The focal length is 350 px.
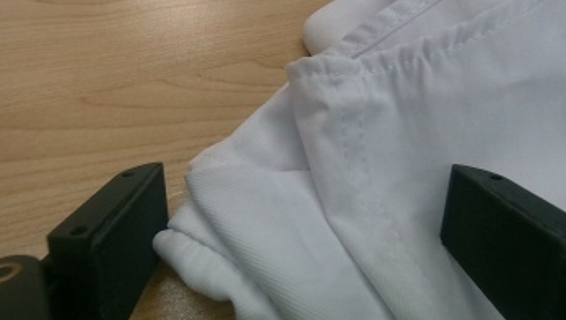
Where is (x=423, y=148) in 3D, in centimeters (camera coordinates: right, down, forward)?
(3.9, -0.3, 9.9)

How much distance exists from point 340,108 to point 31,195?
9.2 centimetres

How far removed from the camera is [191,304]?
9.4cm

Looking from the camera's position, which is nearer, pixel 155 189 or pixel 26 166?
pixel 155 189

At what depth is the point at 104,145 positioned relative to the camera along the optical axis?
0.370 feet

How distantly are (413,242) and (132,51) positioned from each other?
119 millimetres

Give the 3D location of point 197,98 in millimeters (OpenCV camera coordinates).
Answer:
(-31, -22, 127)

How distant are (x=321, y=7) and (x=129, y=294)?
144 millimetres

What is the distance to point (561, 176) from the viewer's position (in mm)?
112

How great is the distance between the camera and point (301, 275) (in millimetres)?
73

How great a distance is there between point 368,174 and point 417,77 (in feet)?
0.116

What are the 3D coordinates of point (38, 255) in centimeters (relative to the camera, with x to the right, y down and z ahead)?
(-6.7, 2.6, 9.4)

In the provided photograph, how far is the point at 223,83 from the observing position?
0.133 metres

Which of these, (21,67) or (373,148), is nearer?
(373,148)

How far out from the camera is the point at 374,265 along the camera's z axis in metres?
0.080

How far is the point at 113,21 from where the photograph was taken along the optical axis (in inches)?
5.49

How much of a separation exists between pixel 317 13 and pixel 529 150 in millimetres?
96

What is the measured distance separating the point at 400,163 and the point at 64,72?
0.118 m

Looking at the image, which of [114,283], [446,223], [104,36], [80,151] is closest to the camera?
[114,283]

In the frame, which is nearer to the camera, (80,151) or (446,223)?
(446,223)

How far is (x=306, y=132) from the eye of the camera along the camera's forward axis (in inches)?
3.48

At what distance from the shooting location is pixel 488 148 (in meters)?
0.106

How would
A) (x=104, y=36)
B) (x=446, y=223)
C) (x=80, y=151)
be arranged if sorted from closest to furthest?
1. (x=446, y=223)
2. (x=80, y=151)
3. (x=104, y=36)
